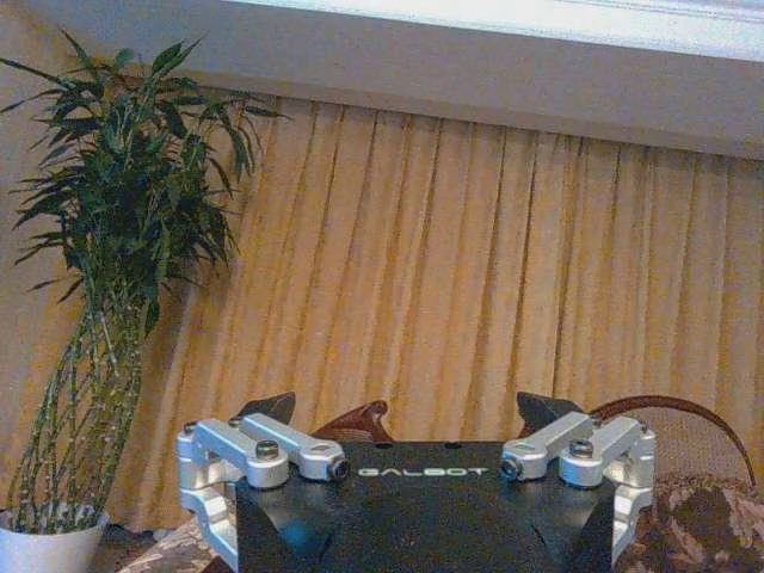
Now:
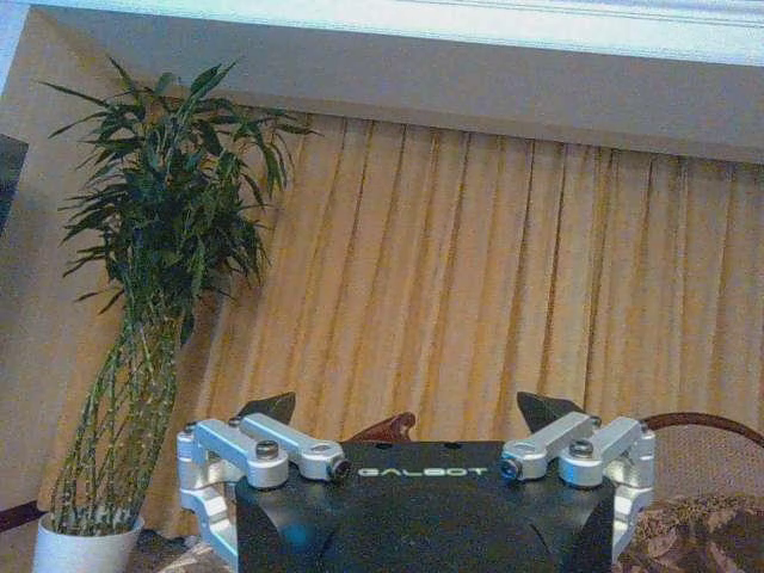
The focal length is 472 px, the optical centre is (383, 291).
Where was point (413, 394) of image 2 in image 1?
[385, 382]
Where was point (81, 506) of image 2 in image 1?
[41, 503]
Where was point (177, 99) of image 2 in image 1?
[137, 78]
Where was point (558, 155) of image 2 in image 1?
[528, 143]
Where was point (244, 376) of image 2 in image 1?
[212, 366]
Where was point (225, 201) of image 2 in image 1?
[190, 185]
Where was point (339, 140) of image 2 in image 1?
[309, 124]
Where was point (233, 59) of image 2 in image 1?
[197, 36]
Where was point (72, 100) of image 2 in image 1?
[23, 76]
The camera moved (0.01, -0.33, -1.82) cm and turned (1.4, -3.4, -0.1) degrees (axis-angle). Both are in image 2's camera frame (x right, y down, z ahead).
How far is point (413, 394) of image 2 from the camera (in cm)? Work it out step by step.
Same point in image 1: (385, 382)
Lens distortion: small
Without the rotation = (385, 382) rotated by (-1.4, 3.4, 0.1) degrees = (413, 394)
Disparity in x = 413 - 413 = 0 px, too small to triangulate
Depth ≈ 228.8 cm
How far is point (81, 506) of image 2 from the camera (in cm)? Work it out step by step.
Same point in image 1: (41, 503)
Lens distortion: small
Without the rotation = (41, 503) rotated by (-1.4, 3.4, 0.1) degrees = (78, 508)
Disparity in x = 78 - 81 = -3 px, too small to triangulate
Depth ≈ 169.2 cm
